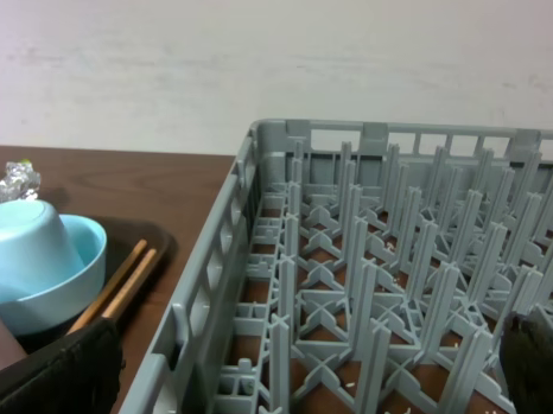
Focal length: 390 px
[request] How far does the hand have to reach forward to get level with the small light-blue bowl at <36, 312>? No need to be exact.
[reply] About 149 millimetres
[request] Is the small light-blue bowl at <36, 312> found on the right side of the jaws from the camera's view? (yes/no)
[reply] No
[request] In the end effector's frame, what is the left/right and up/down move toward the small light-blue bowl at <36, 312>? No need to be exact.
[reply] Left: 195 millimetres, then down: 113 millimetres
